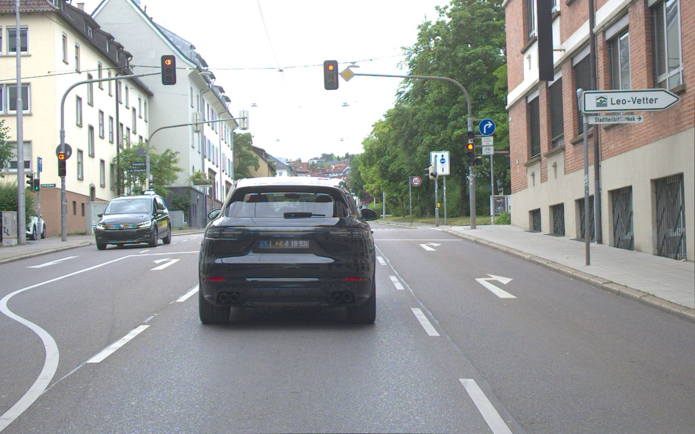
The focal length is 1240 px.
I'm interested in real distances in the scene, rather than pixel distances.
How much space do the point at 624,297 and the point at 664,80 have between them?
330 inches

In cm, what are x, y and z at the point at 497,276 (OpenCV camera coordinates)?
(269, 113, 2197)

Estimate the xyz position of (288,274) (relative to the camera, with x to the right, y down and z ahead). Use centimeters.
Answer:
(-59, 64, 1284)

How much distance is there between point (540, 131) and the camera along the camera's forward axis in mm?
40381

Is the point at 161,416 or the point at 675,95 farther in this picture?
the point at 675,95

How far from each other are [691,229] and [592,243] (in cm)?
749

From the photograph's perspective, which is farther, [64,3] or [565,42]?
[64,3]

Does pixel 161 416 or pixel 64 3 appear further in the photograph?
pixel 64 3

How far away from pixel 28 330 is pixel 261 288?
3.05m

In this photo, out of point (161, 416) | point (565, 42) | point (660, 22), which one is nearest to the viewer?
point (161, 416)

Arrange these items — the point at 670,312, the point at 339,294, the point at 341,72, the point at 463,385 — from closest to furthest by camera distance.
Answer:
1. the point at 463,385
2. the point at 339,294
3. the point at 670,312
4. the point at 341,72

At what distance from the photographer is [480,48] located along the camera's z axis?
66.2m

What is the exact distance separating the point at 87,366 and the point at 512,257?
17.9 m

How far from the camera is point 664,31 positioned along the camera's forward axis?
24813 mm

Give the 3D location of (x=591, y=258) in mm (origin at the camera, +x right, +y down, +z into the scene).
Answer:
(4933, 911, 24828)

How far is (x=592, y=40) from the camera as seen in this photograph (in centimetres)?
3110

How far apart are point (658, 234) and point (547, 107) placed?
15030 millimetres

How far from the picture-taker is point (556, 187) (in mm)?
36983

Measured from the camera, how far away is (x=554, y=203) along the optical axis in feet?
122

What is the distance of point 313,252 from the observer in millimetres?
12896

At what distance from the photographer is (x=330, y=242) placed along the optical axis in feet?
42.4

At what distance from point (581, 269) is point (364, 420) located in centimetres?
1489

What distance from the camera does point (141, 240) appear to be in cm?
3768
